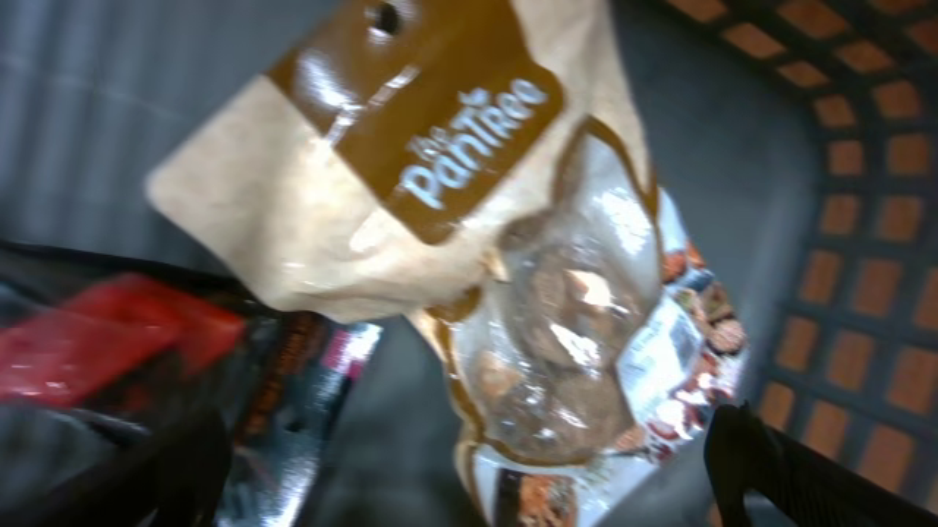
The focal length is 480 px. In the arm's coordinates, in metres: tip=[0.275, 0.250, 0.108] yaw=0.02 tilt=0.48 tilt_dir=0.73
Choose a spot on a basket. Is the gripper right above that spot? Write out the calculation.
Basket: at (859, 220)
Where the gripper would land: (380, 321)
Offset right in the image ≈ 0.217 m
Offset up in the image ≈ 0.037 m
Image right, in the arm's axes = (cos(yaw), sin(yaw)) = (cos(0.02), sin(0.02)) = (1.000, 0.020)
Image up, in the arm's axes = (-sin(yaw), cos(yaw)) = (-0.020, 1.000)
Move = offset right × image right + offset up × image up = 0.217 × (1.000, 0.020) + 0.037 × (-0.020, 1.000) = (0.216, 0.041) m
Goal = tip + move = (0.275, 0.250) + (0.216, 0.041) = (0.491, 0.291) m
Distance to move = √(0.216² + 0.041²) = 0.220 m
Lined up (within 0.02 m)? 0.220 ≥ 0.02, so no
